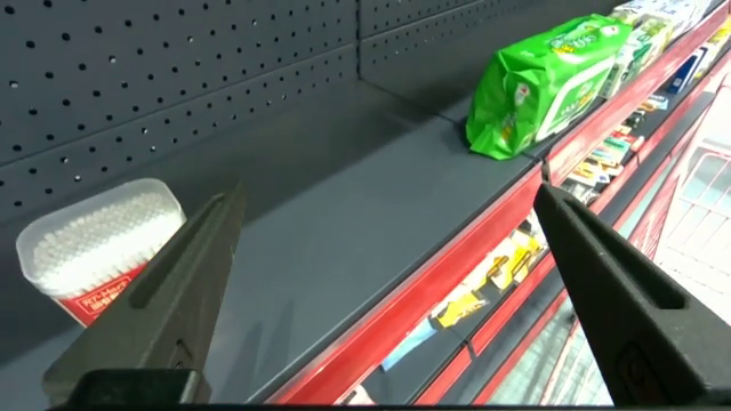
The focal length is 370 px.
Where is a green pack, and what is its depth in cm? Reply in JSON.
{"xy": [544, 78], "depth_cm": 33.8}
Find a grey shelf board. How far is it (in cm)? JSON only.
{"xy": [367, 182], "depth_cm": 39.3}
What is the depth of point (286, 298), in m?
0.294
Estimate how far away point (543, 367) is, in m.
1.119
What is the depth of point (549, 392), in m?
1.075
